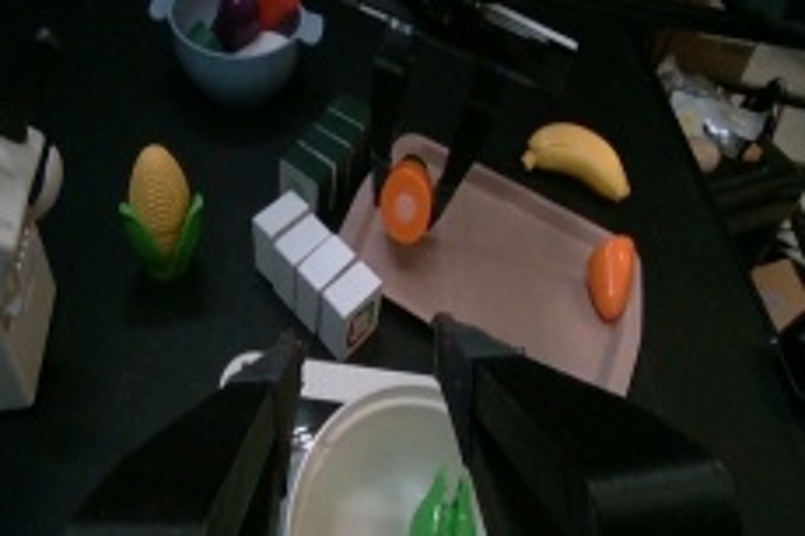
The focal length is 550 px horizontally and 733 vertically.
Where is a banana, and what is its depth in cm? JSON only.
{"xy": [568, 148], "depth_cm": 52.4}
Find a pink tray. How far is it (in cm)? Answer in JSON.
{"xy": [505, 260], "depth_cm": 47.1}
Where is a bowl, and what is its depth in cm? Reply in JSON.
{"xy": [243, 78], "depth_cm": 50.2}
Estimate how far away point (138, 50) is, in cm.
58.1
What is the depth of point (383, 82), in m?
0.300
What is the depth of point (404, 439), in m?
0.276
